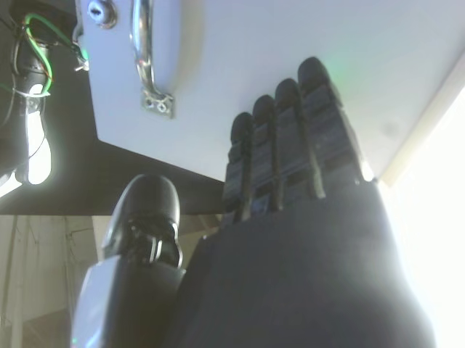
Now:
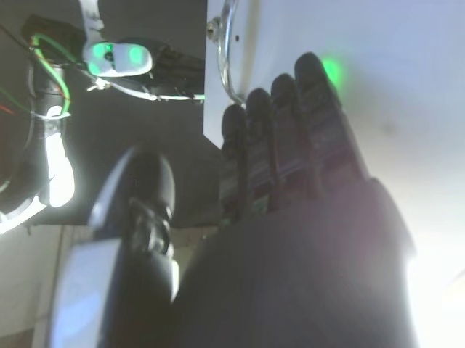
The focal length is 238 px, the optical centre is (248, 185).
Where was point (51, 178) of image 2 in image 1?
[30, 155]
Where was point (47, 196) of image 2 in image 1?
[25, 173]
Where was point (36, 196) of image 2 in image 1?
[13, 173]
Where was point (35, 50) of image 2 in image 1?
[25, 29]
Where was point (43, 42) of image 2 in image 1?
[35, 21]
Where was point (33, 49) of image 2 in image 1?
[24, 28]
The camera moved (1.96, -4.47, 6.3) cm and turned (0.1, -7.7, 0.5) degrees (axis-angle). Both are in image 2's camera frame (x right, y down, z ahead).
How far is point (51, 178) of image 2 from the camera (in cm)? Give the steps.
Same point in image 1: (30, 155)
Lens distortion: small
Corrected for the turn = (30, 155) rotated by (-0.1, 7.7, -0.5) degrees = (82, 160)
Parallax in x = 82 - 51 = 31 px
Pixels from centre = 82 - 248 = -166 px
Depth = (focal length × move right - pixels from centre × move ahead) / parallax = (238 × 1.96 - (-166) × 6.3) / 31 = (466.48 - (-1045.8)) / 31 = 1512.28 / 31 = 48.8 cm
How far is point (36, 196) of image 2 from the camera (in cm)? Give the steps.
Same point in image 1: (13, 173)
Lens distortion: too large to triangulate
Estimated depth ≈ 49.9 cm
